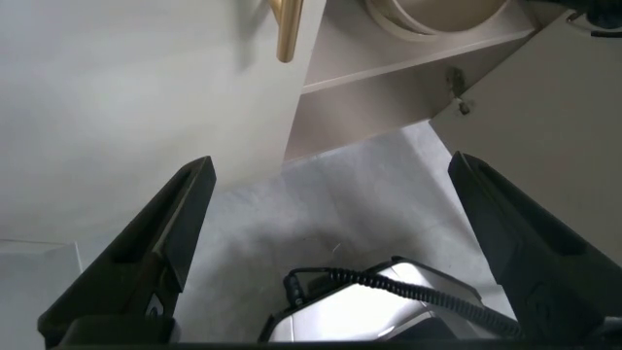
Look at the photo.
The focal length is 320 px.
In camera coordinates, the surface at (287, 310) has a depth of 484 millimetres.
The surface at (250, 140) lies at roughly 398 millimetres from the camera.
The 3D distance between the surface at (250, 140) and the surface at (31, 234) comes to 309 millimetres.
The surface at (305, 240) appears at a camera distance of 699 millimetres.
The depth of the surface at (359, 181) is 752 millimetres.
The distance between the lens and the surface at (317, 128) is 630 millimetres.
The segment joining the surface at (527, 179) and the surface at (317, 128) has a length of 388 millimetres.
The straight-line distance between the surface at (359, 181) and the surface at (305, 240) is 190 millimetres.
